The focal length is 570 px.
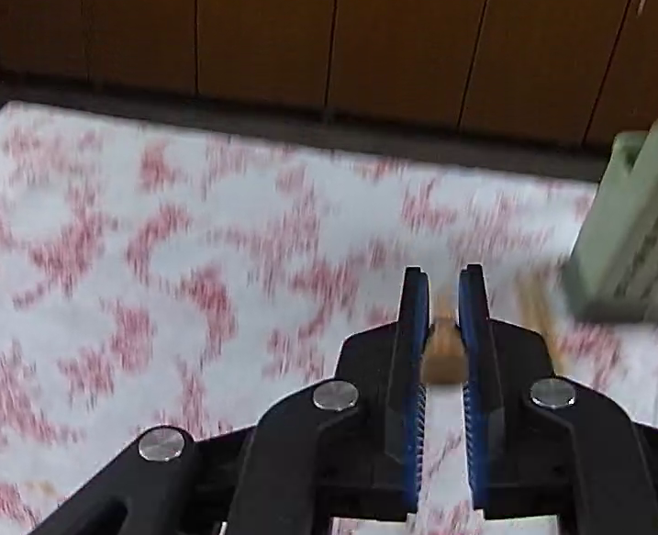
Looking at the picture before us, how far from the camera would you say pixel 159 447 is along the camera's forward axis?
3.11 inches

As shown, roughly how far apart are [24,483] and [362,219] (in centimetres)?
26.3

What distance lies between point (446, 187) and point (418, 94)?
1128mm

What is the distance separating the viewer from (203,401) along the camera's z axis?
277 millimetres

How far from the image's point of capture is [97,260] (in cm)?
33.2

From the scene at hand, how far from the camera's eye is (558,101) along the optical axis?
1404 millimetres

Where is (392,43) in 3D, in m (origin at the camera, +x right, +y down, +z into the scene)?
(0.152, -0.565, 1.350)

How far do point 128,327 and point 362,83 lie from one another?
1273 mm

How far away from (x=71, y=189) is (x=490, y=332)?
0.35m

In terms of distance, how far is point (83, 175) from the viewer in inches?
15.10

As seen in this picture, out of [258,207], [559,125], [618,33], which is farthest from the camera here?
[559,125]

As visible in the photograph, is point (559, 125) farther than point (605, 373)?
Yes

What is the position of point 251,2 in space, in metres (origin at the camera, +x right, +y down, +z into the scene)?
(-0.216, -0.653, 1.316)

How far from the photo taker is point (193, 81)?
1.50 meters

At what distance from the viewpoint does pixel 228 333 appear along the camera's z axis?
1.006 feet

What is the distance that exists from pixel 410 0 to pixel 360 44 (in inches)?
6.98

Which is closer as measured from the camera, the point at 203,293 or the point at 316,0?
the point at 203,293

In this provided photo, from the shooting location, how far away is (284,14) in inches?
52.32

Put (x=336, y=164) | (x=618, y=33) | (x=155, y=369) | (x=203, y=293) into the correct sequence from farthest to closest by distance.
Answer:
(x=618, y=33)
(x=336, y=164)
(x=203, y=293)
(x=155, y=369)

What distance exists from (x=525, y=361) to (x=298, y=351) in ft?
0.71

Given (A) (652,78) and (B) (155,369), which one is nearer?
(B) (155,369)

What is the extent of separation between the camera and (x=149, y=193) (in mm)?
377

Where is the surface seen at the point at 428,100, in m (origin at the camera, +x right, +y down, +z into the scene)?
(0.263, -0.447, 1.457)
